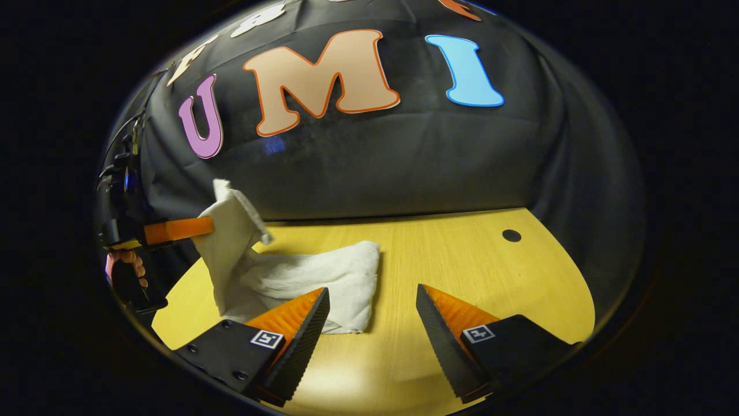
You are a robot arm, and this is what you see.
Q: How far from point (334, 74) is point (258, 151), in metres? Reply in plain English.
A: It comes to 0.304 meters.
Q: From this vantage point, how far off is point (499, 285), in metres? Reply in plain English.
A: That's 0.277 meters.
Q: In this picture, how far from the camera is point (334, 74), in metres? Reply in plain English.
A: Around 0.302 meters.
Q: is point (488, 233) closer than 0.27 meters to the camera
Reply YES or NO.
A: NO
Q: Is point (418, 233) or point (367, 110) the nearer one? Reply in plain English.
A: point (367, 110)
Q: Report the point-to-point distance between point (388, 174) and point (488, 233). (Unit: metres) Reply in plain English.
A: It's about 0.322 meters.
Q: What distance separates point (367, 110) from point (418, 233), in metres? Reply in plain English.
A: About 0.366 meters.
